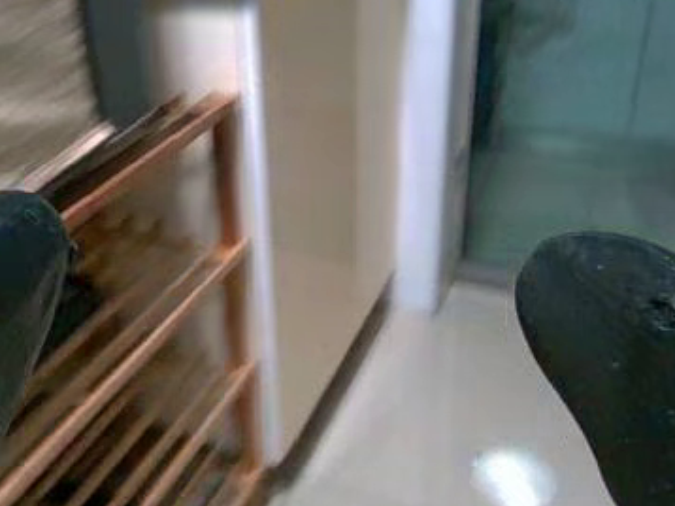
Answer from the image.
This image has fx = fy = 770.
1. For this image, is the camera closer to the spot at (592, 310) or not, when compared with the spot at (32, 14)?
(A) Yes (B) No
(A) Yes
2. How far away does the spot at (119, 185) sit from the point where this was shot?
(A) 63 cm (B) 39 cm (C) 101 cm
(A) 63 cm
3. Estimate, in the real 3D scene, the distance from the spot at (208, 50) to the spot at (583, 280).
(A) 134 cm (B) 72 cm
(B) 72 cm
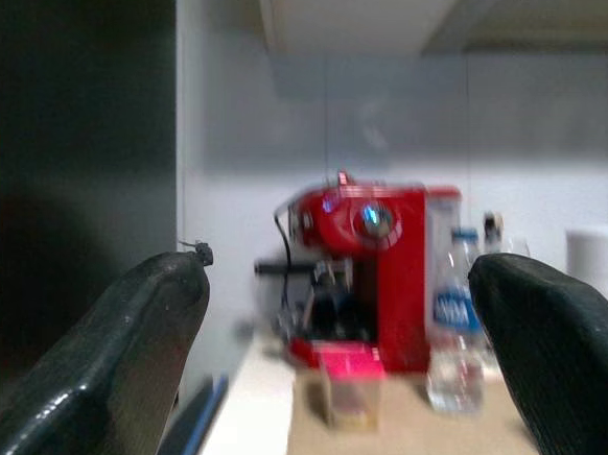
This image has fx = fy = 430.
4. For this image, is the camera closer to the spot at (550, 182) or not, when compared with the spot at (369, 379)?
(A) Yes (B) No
(B) No
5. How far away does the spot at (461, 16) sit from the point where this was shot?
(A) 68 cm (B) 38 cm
(A) 68 cm
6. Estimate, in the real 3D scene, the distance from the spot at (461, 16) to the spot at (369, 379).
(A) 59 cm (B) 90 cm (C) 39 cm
(A) 59 cm
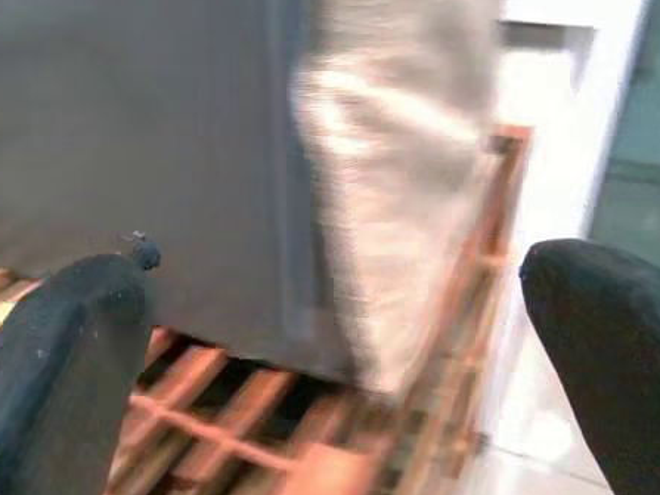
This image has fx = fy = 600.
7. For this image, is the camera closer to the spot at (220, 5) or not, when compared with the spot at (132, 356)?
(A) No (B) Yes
(A) No
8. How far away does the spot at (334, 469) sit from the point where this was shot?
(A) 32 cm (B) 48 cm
(A) 32 cm
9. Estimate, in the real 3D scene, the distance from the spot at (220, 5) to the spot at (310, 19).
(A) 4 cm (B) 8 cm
(A) 4 cm
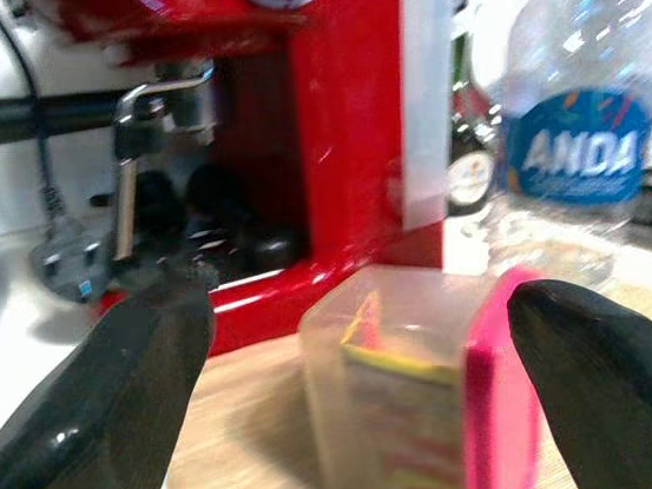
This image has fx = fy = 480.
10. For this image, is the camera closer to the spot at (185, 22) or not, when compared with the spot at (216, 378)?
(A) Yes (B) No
(A) Yes
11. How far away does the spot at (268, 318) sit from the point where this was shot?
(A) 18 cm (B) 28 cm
(B) 28 cm
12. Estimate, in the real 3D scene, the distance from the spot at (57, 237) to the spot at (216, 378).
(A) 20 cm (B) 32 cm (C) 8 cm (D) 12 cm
(D) 12 cm
